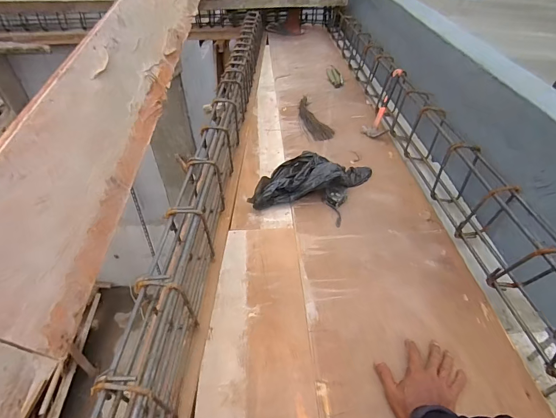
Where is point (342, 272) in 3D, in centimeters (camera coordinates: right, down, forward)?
(15.4, 14.9, 79.8)

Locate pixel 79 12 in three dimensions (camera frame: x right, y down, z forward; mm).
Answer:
(-1209, -1193, 2057)

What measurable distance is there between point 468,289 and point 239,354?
51.5 cm

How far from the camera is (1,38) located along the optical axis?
2150 mm

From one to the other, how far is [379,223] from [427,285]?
0.214m

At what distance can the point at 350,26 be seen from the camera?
1.703 meters

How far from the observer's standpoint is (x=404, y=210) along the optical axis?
94.0 cm

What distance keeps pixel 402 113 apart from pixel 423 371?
3.134 ft

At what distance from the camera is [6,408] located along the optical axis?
0.531 metres

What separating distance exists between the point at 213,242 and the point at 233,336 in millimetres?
225

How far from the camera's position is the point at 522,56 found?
1382mm

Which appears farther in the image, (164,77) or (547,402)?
(164,77)

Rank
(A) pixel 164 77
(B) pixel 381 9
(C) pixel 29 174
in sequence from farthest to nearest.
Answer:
1. (B) pixel 381 9
2. (A) pixel 164 77
3. (C) pixel 29 174

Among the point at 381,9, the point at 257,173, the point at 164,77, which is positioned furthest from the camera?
the point at 381,9

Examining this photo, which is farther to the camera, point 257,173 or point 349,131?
point 349,131

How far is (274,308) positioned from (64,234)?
461 millimetres

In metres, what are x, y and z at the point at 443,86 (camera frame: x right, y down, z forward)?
(0.531, -0.390, 1.077)

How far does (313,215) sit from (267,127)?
467 millimetres

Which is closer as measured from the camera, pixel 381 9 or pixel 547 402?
pixel 547 402

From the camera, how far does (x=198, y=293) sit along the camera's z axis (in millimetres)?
725

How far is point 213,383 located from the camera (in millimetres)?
615

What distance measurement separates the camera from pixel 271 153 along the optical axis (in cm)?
114.1

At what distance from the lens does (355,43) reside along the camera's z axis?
1700mm
